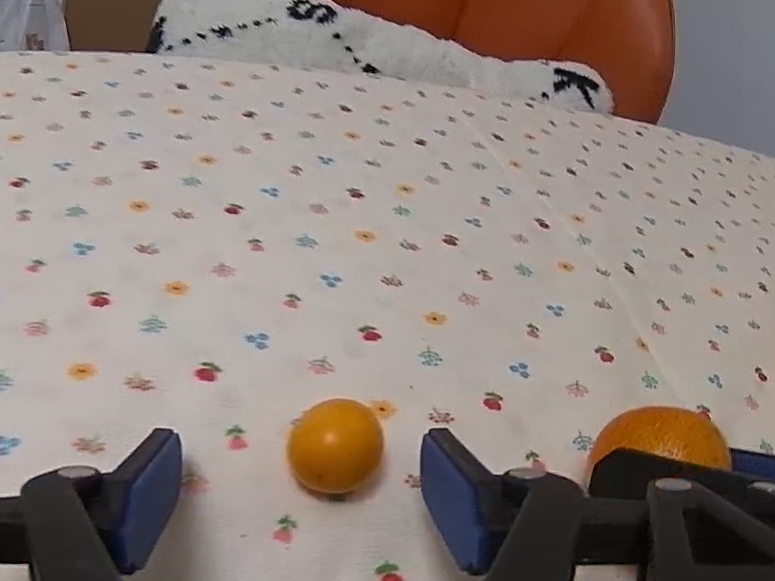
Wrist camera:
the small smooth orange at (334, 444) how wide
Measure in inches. Approx. 1.0 inches
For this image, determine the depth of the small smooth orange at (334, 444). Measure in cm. Approx. 16.3 centimeters
